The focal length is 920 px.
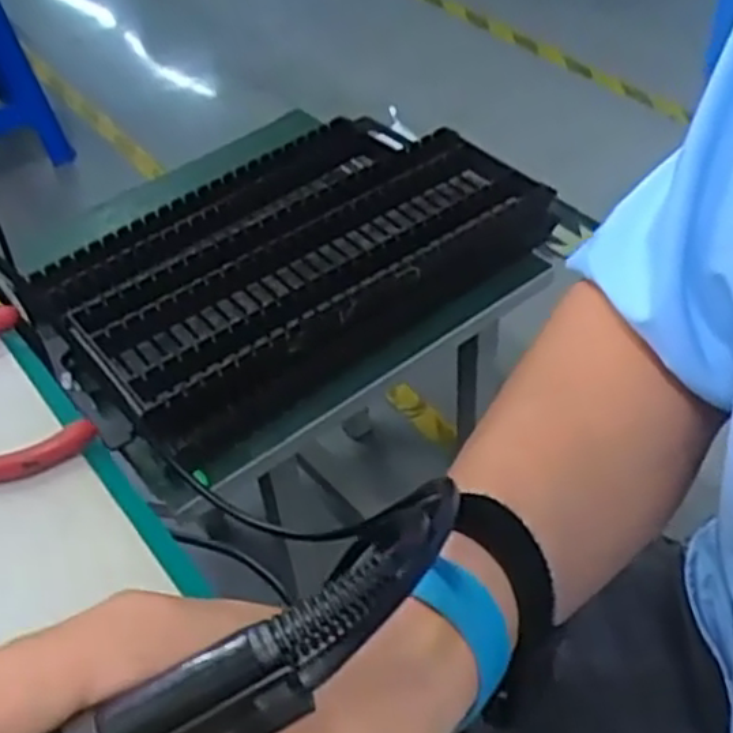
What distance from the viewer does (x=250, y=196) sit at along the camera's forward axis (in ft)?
2.955

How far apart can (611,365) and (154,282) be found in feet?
1.593

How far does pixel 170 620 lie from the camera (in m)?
0.206

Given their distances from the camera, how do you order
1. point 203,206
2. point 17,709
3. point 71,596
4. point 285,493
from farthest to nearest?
point 285,493, point 203,206, point 71,596, point 17,709

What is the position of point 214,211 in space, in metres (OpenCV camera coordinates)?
(-0.146, -0.149, 0.884)

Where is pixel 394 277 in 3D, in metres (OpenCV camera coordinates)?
(0.022, -0.072, 0.736)

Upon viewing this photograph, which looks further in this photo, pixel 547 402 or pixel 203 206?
pixel 203 206

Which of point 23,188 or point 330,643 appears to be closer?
point 330,643

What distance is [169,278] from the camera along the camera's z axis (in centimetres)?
75.0

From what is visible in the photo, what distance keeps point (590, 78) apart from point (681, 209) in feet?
5.208

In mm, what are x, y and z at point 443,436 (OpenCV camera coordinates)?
(105, 96, 1252)

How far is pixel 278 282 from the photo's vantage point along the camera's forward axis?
2.550 ft

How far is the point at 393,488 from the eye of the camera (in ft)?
3.783

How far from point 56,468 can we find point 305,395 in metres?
0.400

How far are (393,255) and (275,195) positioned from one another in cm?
20.0

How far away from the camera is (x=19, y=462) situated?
338 mm

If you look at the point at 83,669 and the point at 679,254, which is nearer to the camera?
the point at 83,669

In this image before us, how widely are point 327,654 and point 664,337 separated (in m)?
0.199

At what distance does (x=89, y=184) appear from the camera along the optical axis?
1.825 m

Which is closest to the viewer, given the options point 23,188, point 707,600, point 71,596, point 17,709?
point 17,709

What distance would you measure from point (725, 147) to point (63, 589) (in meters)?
0.271

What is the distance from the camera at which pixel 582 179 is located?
1839 millimetres

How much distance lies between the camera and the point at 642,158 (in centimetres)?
183.6
